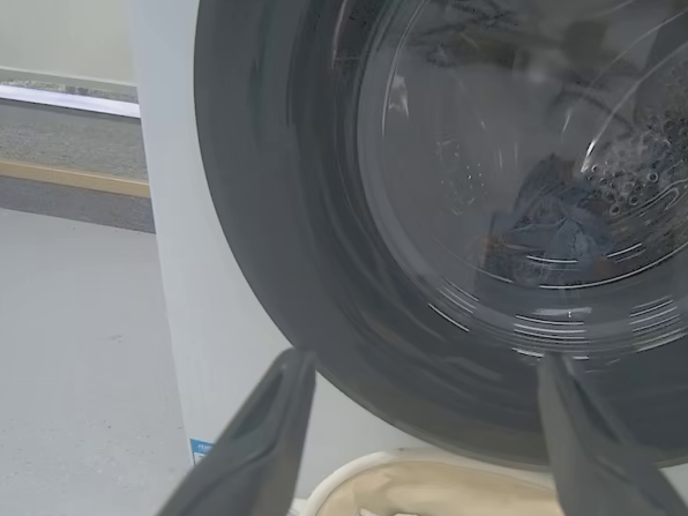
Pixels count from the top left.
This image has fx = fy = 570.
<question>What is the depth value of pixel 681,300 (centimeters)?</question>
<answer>It's 40.4 cm away.</answer>
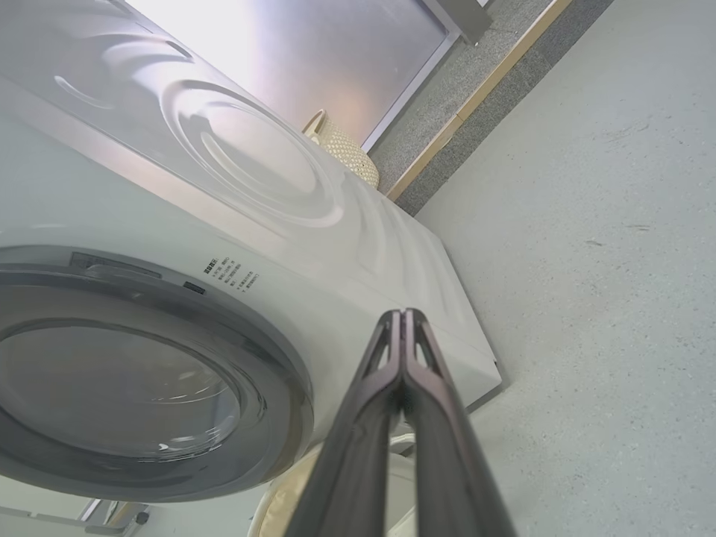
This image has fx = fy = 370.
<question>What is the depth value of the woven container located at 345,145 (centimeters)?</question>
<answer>It's 107.3 cm away.</answer>
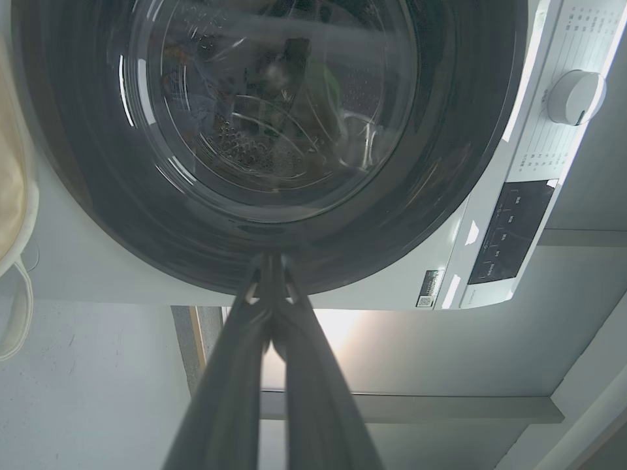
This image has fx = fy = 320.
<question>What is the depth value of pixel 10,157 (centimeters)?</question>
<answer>It's 32.0 cm away.</answer>
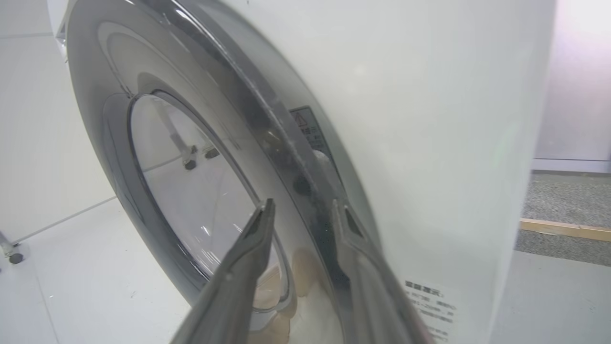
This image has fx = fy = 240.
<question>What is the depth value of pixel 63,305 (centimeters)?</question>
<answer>It's 85.2 cm away.</answer>
